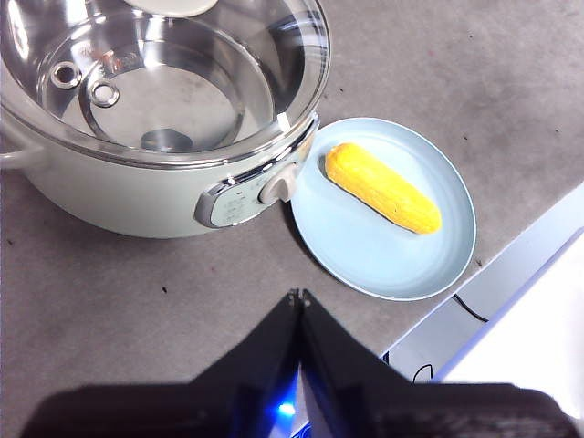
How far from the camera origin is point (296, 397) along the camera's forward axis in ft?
1.082

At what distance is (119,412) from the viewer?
5.3cm

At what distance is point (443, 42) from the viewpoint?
1.872 ft

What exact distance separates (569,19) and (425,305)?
590 millimetres

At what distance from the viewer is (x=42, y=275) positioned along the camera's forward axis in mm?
330

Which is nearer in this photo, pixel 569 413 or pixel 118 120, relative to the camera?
pixel 118 120

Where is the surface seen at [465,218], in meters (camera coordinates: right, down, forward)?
(0.175, -0.001, 0.436)

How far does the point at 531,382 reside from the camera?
44.0 cm

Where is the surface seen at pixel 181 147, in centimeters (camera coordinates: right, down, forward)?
(-10.5, -6.5, 37.1)

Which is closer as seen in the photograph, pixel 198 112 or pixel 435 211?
pixel 198 112

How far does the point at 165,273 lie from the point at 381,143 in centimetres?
26.7

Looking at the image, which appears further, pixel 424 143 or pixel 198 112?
pixel 424 143

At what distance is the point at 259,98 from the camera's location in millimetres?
391

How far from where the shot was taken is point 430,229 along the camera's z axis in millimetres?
416

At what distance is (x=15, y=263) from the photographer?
32.9 centimetres

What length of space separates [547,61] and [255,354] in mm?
699

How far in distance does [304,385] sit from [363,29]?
1.722ft

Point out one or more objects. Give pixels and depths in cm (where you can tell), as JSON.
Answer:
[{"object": "glass lid", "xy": [165, 83]}, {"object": "sage-green steamer", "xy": [119, 195], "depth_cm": 27.3}, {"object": "yellow corn", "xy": [382, 186], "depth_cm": 40.8}, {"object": "light-blue plate", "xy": [365, 260], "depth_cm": 40.3}]
